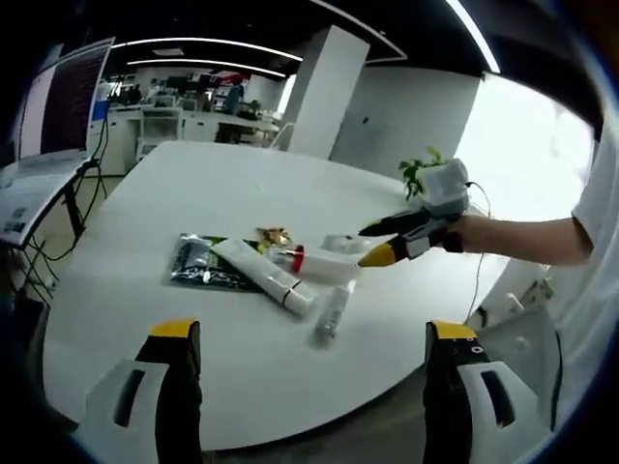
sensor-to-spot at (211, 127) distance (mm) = 1874
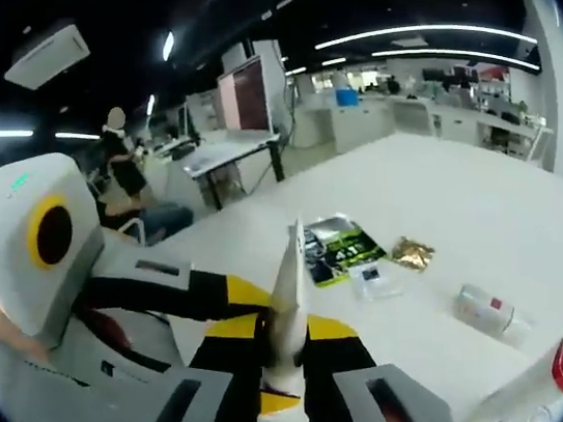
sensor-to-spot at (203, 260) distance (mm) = 386
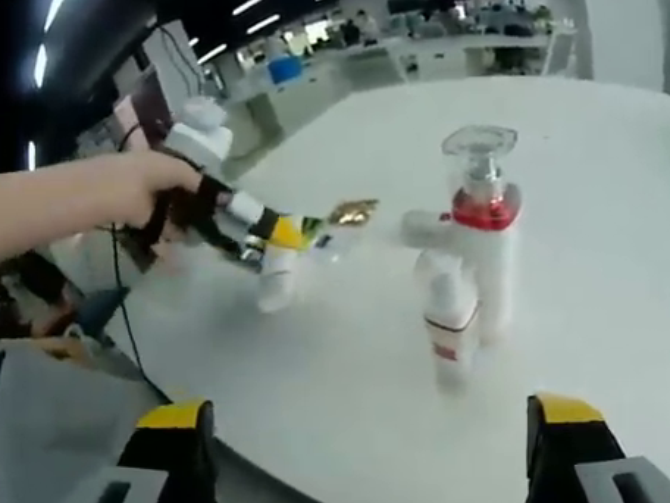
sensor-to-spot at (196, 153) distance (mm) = 263
